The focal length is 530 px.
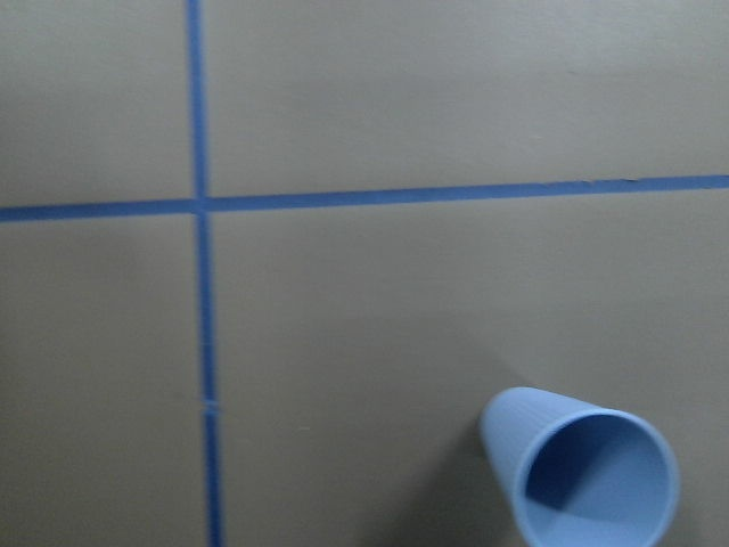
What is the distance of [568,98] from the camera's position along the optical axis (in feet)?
1.233

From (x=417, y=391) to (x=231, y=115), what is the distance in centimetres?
22.8

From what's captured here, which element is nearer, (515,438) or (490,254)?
(515,438)

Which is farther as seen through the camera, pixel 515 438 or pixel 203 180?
pixel 203 180

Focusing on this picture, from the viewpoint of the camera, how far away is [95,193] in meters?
0.353

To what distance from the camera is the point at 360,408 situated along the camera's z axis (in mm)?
365

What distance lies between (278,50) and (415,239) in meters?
0.160

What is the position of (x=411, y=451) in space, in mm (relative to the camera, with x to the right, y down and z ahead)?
(32, 121, 367)

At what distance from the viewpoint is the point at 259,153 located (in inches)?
14.22

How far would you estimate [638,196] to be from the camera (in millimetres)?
378

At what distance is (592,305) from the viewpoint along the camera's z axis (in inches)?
14.80

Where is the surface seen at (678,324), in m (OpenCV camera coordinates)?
(0.225, 0.034, 0.380)

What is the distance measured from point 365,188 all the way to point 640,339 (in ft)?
0.734

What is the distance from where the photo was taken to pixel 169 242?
35.7 centimetres

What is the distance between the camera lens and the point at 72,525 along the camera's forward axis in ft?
1.152

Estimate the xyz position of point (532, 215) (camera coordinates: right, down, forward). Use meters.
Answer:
(0.118, -0.043, 0.374)

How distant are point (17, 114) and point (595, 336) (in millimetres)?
423

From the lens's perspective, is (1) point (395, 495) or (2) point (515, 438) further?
(1) point (395, 495)

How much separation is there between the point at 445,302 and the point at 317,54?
7.59 inches

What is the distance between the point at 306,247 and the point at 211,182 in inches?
3.07

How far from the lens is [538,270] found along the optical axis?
0.374 m
